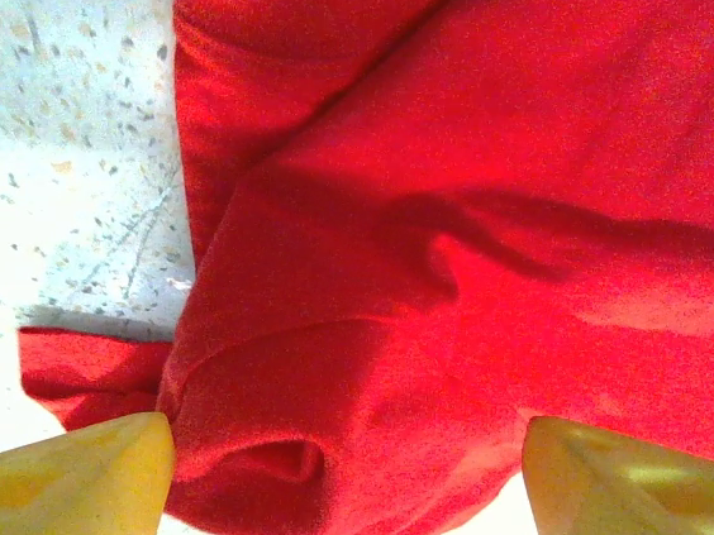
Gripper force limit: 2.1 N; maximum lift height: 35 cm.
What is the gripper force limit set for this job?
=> The gripper force limit is 2.1 N.
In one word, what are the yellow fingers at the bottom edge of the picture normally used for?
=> Gripping
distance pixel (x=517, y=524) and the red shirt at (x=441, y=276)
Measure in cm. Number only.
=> 16.6
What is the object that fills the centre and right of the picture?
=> It is a crumpled piece of red fabric, possibly a garment.
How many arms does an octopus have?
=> Eight arms
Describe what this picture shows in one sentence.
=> A wrinkled red cloth lies on a pale speckled surface, with two yellow gripper fingertips at the bottom corners.
